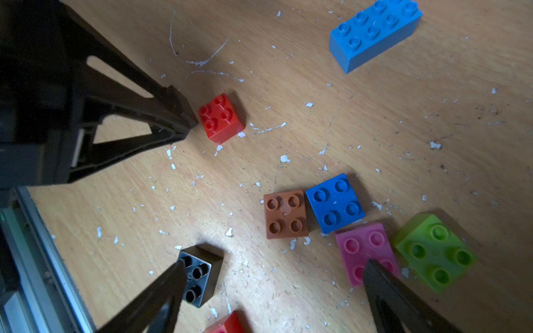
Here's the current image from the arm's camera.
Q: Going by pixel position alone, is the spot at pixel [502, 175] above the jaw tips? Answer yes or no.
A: Yes.
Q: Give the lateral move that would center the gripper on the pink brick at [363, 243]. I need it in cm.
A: Just about 6.2 cm to the right.
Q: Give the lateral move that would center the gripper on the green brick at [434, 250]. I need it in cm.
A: Just about 10.2 cm to the right.
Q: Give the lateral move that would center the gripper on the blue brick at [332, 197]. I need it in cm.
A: Just about 4.4 cm to the right.
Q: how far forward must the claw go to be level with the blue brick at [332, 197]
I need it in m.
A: 0.049 m from the fingertips.
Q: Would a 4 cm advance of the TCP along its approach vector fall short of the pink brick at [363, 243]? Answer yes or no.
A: No.
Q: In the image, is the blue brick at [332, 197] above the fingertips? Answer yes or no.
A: Yes.
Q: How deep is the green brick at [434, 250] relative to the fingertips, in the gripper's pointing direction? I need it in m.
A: The green brick at [434, 250] is 0.020 m ahead.
